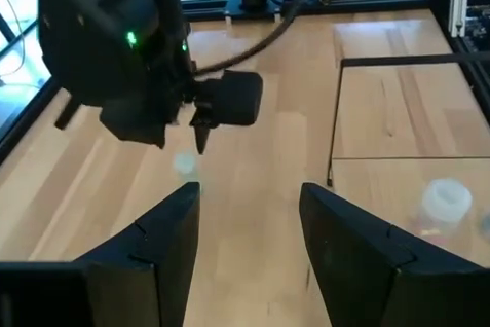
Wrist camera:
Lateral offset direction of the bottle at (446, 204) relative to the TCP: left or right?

right

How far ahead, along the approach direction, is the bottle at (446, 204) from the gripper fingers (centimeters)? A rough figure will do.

14 centimeters

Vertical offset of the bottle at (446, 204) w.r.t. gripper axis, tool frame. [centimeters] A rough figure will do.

down by 8 centimeters

